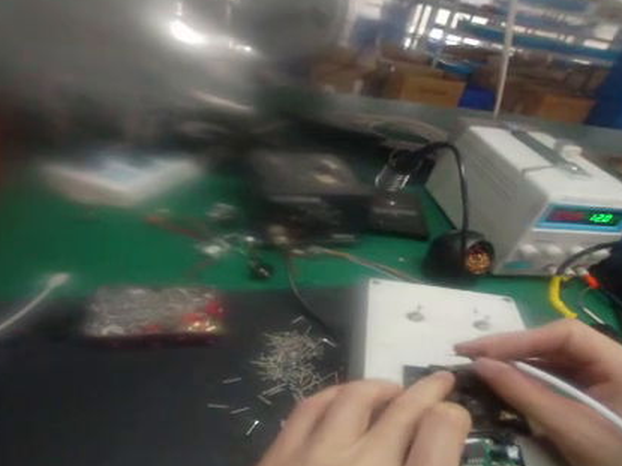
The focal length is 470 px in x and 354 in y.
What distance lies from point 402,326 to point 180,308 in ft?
0.590

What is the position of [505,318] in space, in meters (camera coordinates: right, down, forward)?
(0.146, 0.085, 0.331)

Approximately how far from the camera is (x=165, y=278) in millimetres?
434

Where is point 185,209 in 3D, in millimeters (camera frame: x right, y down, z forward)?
(-133, -32, 542)

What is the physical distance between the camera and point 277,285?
0.447 meters

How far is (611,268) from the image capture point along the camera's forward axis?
524mm

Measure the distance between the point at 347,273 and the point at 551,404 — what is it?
0.951ft

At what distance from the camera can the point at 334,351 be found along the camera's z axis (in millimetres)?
378

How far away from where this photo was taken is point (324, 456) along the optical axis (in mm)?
178

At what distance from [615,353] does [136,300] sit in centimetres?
33.9

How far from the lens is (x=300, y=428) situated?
7.87 inches

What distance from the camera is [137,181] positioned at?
56.5 centimetres

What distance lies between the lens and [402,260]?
1.694 ft

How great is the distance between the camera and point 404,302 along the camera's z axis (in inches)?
13.29

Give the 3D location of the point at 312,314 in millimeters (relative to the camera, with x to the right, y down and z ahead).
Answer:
(2, 98, 418)
